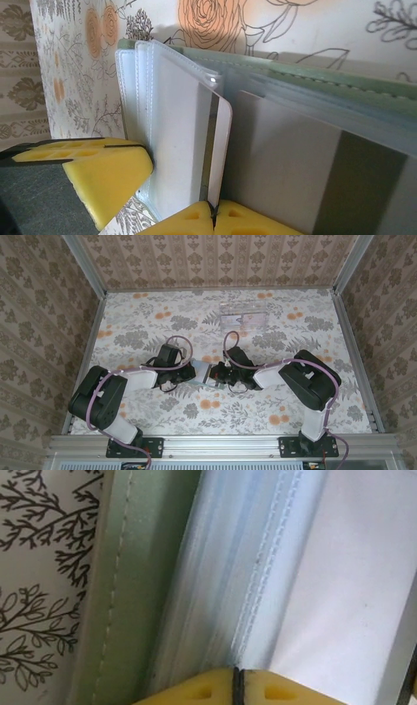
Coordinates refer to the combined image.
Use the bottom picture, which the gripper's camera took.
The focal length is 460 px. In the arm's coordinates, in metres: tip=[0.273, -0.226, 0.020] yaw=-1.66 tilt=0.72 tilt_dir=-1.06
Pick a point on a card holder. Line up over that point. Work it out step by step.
Card holder: at (147, 535)
Going straight down, the gripper lands at: (215, 680)
Gap right in the image ≈ -0.017 m
Gap up in the image ≈ 0.034 m
Image right, in the arm's axes = (cos(yaw), sin(yaw)) = (cos(-1.66), sin(-1.66)) = (-0.089, -0.996)
Image up, in the arm's axes = (-sin(yaw), cos(yaw)) = (0.996, -0.089)
Move = gap right × image right + gap up × image up = -0.017 × (-0.089, -0.996) + 0.034 × (0.996, -0.089) = (0.035, 0.014) m
New position = tip + move = (0.273, -0.226) + (0.035, 0.014) = (0.308, -0.212) m
Distance to move = √(0.035² + 0.014²) = 0.038 m
Lined up before the move (within 0.02 m)? 0.038 ≥ 0.02, so no
